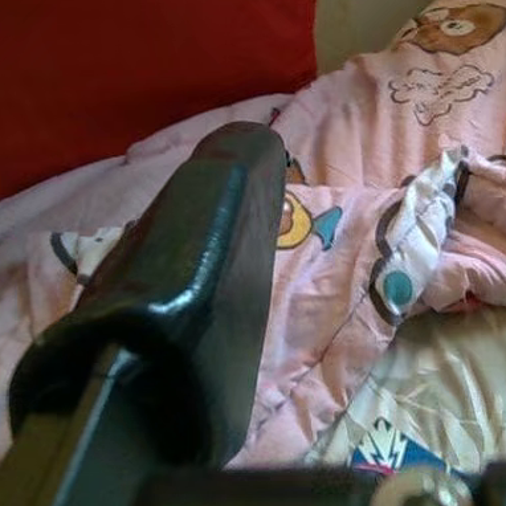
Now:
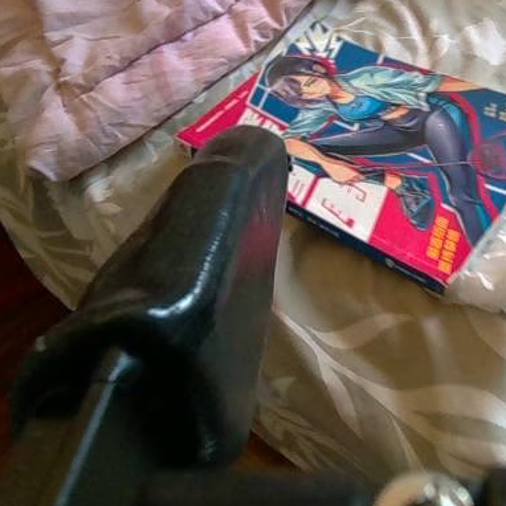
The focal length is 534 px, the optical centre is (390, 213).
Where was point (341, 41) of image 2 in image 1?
[404, 442]
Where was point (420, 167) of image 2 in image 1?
out of view
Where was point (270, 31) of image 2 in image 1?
[332, 417]
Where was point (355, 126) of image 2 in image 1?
out of view
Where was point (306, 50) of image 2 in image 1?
[370, 460]
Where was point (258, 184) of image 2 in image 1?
on the gripper
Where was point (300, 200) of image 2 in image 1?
out of view
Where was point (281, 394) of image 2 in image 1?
out of view
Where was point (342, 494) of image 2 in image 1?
on the gripper
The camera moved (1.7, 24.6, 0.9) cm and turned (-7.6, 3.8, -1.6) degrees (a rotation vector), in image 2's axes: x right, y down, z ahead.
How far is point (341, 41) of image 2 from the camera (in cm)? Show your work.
Match in image 1: (404, 442)
Lens distortion: small
With the camera's turn undone = (404, 442) rotated by (7.6, -3.8, 1.6) degrees = (364, 362)
Shift in y = 362 - 41 = 321 px
Pixels from centre = 362 - 213 = 149 px
Depth = (focal length · move down - pixels from centre · move ahead) / shift = (534 · 24.6 - 149 · 0.9) / 321 = (13136.4 - 134.1) / 321 = 13002.3 / 321 = 40.5 cm
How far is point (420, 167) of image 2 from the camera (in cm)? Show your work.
Match in image 1: out of view, so can't triangulate
Depth ≈ 31.4 cm
